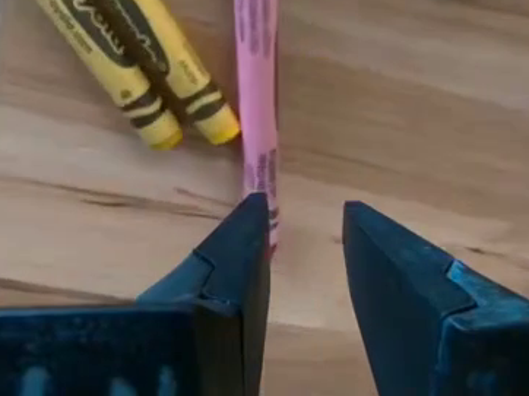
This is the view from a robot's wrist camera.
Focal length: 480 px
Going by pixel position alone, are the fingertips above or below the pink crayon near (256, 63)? below
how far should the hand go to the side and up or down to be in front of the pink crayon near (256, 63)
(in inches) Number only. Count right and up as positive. (-0.5, +1.3)
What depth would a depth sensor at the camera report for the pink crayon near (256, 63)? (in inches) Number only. 4.2
